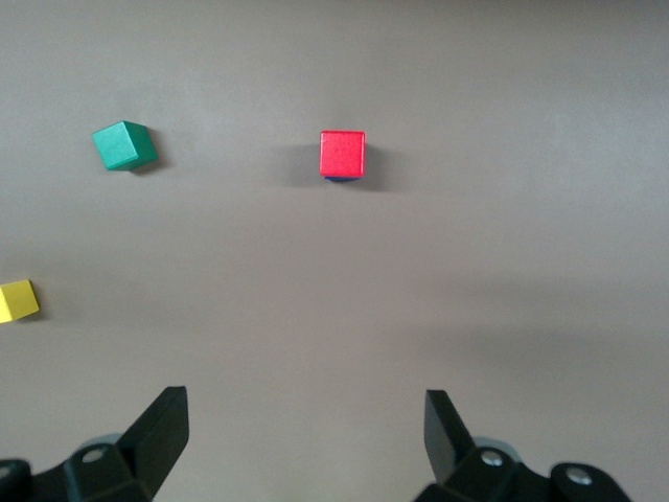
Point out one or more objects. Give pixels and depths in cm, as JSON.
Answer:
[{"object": "red block", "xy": [343, 155], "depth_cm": 45.8}]

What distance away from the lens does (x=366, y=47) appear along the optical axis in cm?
51.9

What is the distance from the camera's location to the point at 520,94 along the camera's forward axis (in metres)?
0.518

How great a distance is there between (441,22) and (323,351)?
1.546ft

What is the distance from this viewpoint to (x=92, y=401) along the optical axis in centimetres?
63.3

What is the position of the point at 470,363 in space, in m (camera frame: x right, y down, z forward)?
(0.194, 0.161, 0.585)

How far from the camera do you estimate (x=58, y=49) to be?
54.2cm

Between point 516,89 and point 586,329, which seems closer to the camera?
point 516,89

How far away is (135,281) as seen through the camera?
1.946 ft

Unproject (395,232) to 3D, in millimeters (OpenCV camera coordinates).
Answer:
(80, -28, 558)

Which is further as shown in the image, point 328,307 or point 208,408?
point 208,408

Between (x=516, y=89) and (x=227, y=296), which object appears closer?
(x=516, y=89)

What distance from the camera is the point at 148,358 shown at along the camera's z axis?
0.614m

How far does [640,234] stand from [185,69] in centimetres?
64.9

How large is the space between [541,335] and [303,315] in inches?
13.42

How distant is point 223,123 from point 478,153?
344mm

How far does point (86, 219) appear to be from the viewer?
58.1 cm

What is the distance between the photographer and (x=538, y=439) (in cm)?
59.9
